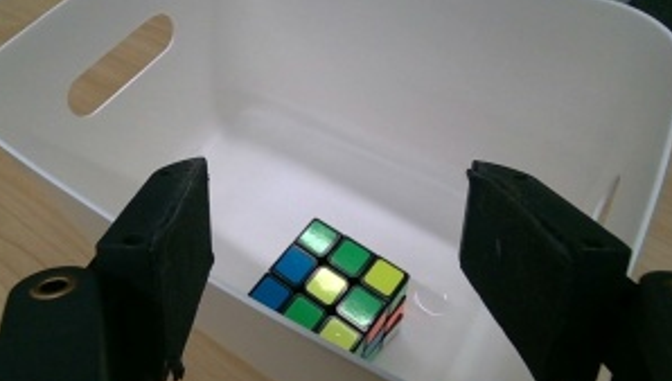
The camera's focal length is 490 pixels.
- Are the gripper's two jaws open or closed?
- The gripper's two jaws are open, with a wide gap between them.
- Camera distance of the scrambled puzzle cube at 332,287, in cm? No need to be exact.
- In camera coordinates, the scrambled puzzle cube at 332,287 has a depth of 23 centimeters.
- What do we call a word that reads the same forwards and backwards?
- It is called a palindrome.
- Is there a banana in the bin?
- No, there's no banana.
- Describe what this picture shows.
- Two black gripper jaws reach over a white plastic bin that holds a colourful puzzle cube, with a wood-grain surface beneath it.
